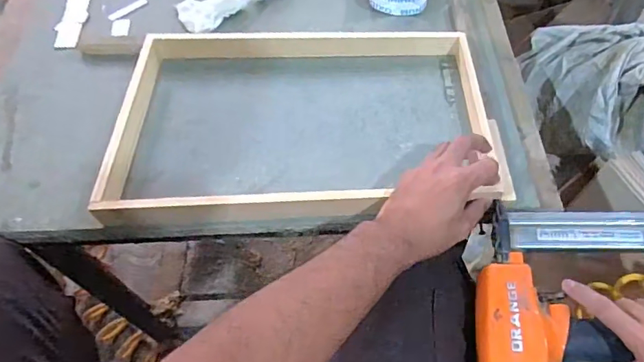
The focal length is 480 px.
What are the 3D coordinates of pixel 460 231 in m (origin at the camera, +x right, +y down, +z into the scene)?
(0.125, 0.045, 0.412)

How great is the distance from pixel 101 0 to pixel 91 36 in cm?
7.4

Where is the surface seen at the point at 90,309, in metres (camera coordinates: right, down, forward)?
(-0.396, 0.224, 0.920)

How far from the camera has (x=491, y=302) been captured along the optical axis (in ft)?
1.284

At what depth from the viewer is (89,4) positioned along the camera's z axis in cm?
69.2

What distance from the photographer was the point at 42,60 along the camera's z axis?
0.633 metres

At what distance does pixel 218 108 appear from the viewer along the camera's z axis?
575 millimetres

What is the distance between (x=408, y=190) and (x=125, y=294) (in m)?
0.545

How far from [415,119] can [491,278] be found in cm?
21.7

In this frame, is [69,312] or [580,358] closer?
[580,358]

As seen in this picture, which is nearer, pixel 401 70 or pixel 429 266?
pixel 429 266

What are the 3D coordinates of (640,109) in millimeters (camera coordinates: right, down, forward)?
(452, -101, 610)

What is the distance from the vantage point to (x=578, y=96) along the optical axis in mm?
651

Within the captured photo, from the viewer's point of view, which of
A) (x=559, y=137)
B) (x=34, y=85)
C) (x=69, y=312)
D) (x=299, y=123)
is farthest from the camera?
(x=559, y=137)

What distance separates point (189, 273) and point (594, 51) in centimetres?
81.0

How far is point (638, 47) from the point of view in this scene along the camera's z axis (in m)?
0.585

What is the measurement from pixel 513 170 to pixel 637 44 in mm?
304

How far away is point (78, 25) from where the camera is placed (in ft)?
2.183

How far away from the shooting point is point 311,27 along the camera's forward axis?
641mm

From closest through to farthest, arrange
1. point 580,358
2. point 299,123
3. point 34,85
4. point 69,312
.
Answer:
point 580,358, point 69,312, point 299,123, point 34,85

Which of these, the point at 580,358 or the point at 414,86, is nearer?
the point at 580,358

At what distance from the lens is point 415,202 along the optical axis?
39.4cm

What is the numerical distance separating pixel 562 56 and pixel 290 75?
0.412 m
